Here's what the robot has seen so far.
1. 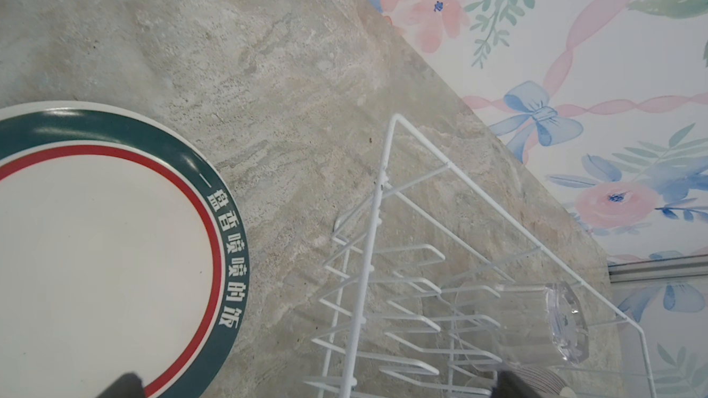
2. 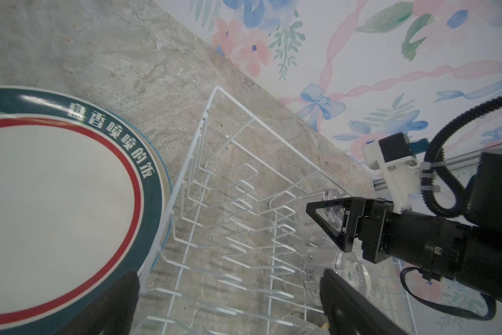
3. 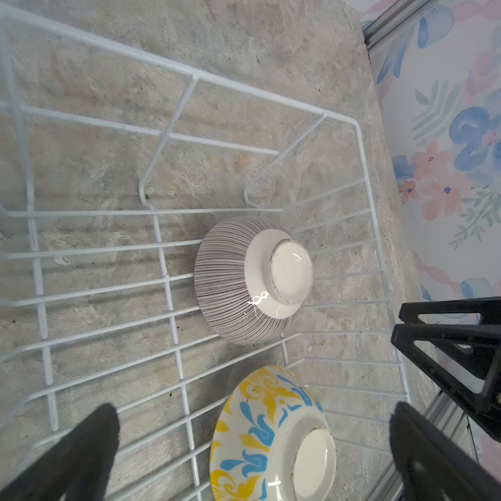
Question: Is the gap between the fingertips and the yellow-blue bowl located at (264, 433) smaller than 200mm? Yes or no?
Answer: yes

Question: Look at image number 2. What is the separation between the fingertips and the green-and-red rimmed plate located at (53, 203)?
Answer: About 183mm straight-line.

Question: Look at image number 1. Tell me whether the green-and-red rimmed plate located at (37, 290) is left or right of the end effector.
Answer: Confirmed: left.

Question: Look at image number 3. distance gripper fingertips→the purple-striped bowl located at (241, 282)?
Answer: Estimated at 123mm.

